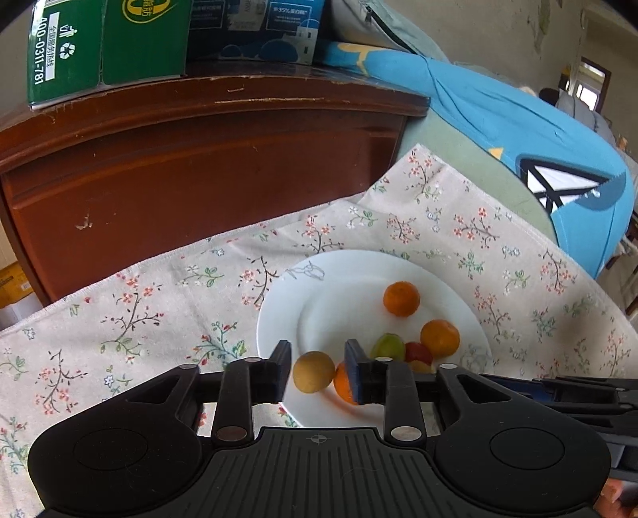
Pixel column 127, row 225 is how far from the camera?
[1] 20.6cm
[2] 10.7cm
1
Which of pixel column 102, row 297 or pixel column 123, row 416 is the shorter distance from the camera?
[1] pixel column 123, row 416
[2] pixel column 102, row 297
1
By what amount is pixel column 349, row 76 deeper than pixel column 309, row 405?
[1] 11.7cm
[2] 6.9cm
1
